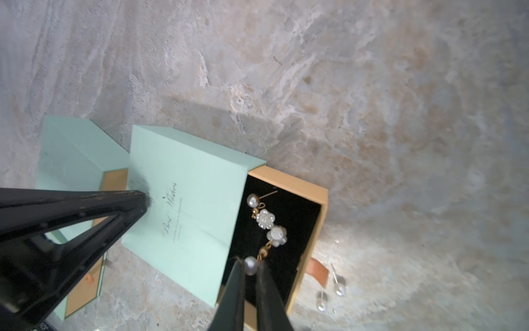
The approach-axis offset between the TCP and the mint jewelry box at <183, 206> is 3.6 centimetres.
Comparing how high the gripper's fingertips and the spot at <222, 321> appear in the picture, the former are higher.
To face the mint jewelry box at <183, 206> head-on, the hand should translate 4.7 centimetres to the left and 1.0 centimetres up.
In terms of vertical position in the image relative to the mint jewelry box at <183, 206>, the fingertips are further down.
